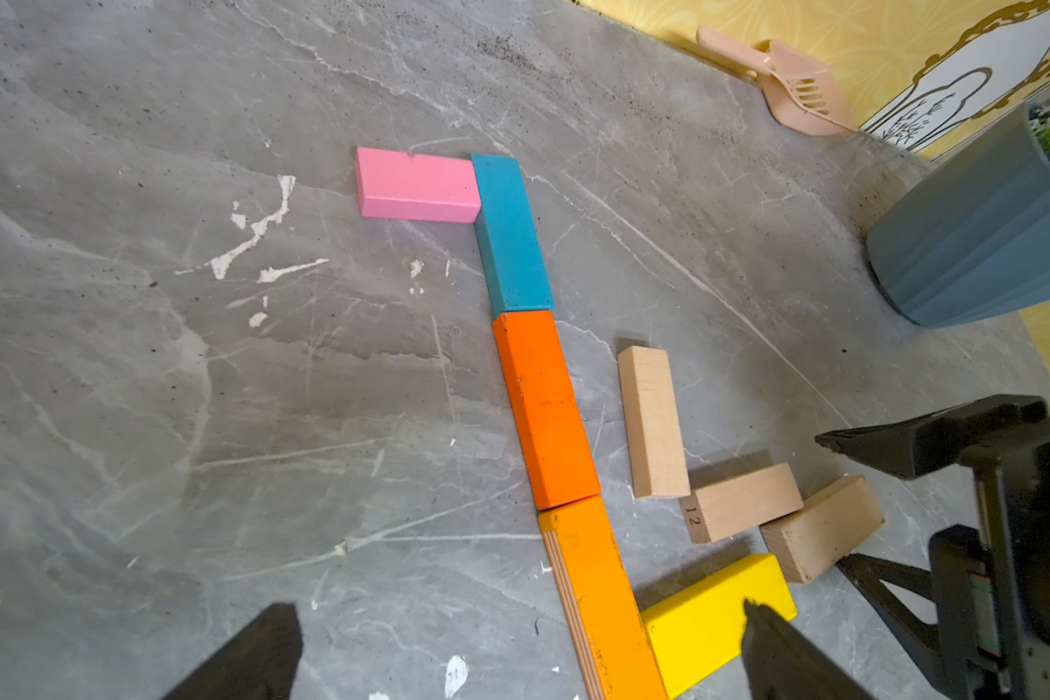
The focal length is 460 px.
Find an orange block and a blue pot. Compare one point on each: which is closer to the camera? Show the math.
Orange block: pixel (614, 652), depth ≈ 18.9 cm
Blue pot: pixel (990, 242), depth ≈ 32.5 cm
Depths: 18.9 < 32.5
Answer: orange block
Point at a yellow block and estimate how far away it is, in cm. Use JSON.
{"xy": [695, 620], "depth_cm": 20.7}
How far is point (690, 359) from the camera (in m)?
0.282
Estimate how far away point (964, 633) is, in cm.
15.7
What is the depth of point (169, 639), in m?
0.147
